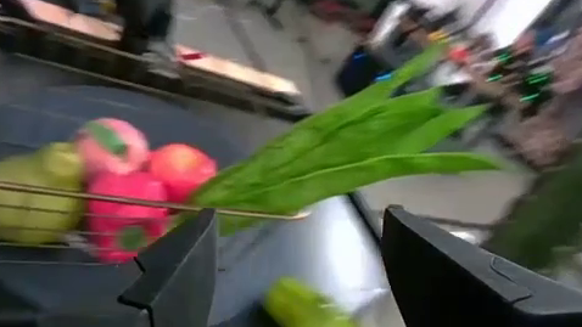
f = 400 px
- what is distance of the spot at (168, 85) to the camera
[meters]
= 0.65
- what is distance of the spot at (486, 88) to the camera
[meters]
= 3.15
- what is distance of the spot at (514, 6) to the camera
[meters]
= 3.74
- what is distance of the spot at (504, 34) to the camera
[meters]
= 3.81
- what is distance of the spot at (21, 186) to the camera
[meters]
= 0.25
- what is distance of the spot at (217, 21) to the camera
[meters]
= 3.48
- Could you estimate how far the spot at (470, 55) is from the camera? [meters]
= 3.43
